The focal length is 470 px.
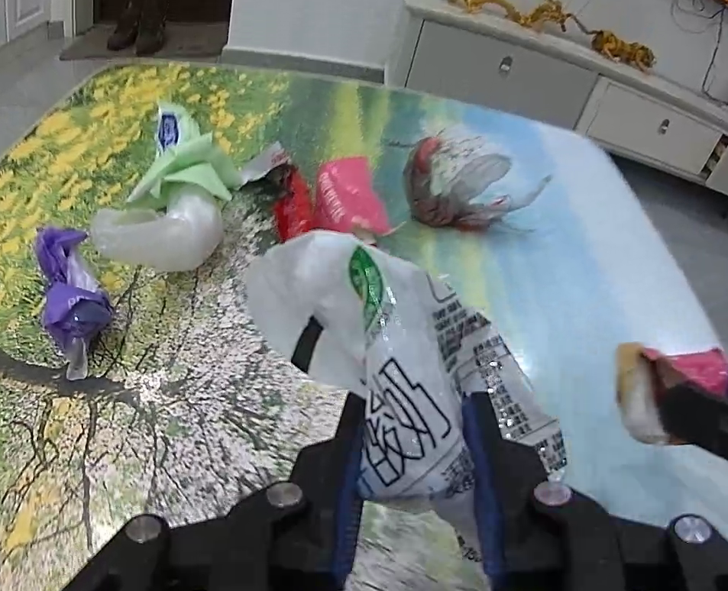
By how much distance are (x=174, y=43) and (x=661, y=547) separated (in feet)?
7.032

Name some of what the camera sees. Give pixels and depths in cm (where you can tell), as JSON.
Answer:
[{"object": "reddish wispy wrapper", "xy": [464, 192], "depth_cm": 29.7}, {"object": "landscape-print table", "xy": [6, 425]}, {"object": "purple bag", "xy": [71, 295], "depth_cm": 18.0}, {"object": "white TV cabinet", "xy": [579, 89], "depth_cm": 124.9}, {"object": "white printed plastic bag", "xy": [403, 372], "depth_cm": 9.3}]

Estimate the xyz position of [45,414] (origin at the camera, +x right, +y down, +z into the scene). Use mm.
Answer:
(-145, 54, 171)

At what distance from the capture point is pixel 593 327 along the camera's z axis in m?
0.261

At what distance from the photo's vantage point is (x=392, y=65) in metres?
1.316

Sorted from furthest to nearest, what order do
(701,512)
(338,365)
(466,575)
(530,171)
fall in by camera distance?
(530,171)
(701,512)
(466,575)
(338,365)

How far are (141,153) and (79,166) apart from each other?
0.168ft

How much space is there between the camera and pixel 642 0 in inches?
47.51

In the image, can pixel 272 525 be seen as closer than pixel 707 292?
Yes

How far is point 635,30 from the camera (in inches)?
50.89

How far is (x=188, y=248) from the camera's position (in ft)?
0.734

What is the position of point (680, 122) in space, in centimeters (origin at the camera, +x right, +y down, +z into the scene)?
(108.3, -60.4, 127.4)

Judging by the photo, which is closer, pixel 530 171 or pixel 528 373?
pixel 528 373

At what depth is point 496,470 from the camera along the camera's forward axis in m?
0.083

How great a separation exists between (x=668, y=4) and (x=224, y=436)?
1899 mm

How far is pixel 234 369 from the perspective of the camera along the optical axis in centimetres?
20.7

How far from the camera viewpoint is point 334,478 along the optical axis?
0.279 feet

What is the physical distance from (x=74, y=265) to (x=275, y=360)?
111mm
